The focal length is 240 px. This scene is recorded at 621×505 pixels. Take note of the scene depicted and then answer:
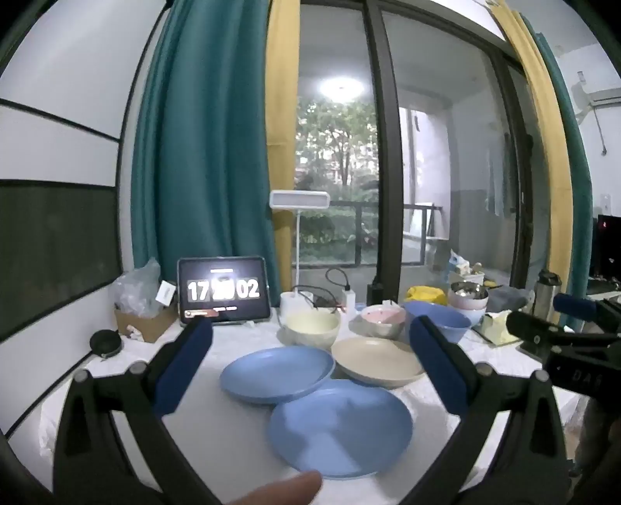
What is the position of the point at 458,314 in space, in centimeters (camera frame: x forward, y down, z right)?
(46.9, 15.0, 35.5)

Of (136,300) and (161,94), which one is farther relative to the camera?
(161,94)

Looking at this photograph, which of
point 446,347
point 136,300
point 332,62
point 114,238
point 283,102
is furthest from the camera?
point 332,62

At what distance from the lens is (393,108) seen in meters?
0.71

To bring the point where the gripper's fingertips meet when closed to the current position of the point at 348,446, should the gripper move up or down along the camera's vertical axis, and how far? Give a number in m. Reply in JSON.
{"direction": "down", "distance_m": 0.219}

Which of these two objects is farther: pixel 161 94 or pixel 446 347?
pixel 161 94

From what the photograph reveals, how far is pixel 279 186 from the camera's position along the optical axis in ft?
2.05

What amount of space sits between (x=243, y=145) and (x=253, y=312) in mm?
445

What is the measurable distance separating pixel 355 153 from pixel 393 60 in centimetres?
48.2

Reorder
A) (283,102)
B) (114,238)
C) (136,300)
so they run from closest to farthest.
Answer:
1. (136,300)
2. (114,238)
3. (283,102)

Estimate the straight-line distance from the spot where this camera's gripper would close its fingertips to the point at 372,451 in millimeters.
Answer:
250

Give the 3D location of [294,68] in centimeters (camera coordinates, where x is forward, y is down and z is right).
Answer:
(55.3, -53.9, -4.2)

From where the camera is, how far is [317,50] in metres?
0.69

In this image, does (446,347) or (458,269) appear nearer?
(446,347)

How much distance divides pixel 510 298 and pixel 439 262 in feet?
1.23

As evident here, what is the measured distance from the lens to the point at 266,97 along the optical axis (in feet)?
1.82

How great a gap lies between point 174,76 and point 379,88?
0.71 meters

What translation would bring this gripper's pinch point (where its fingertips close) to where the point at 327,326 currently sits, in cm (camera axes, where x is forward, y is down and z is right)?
(40.8, 14.3, 4.5)

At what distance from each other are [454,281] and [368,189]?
43.6 cm

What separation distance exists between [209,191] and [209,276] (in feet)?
0.78

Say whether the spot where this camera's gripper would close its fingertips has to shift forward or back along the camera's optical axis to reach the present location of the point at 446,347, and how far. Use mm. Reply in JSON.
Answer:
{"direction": "back", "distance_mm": 56}

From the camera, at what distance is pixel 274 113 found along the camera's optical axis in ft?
1.88

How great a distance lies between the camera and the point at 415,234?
82.9 cm

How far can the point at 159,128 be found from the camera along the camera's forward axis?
1.761ft

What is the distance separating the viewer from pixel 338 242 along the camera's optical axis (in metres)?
0.84

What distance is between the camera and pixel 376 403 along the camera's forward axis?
301 mm

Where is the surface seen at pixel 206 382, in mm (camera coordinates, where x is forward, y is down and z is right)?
(351, 235, -182)
